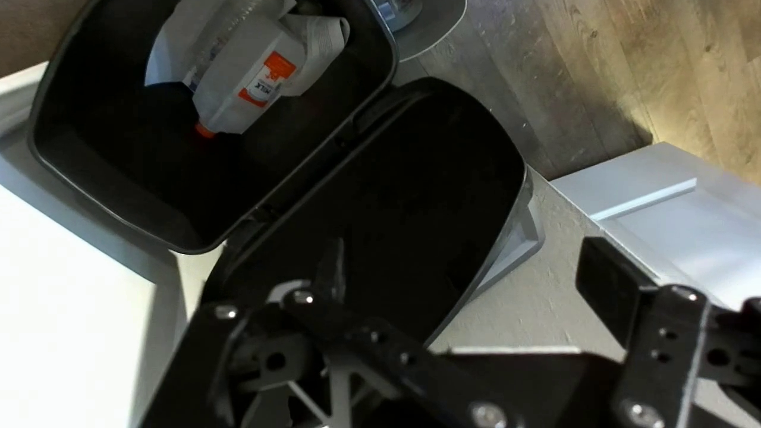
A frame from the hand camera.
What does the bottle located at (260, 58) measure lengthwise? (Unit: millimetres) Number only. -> 254
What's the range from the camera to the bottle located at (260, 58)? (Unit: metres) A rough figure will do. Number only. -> 0.75
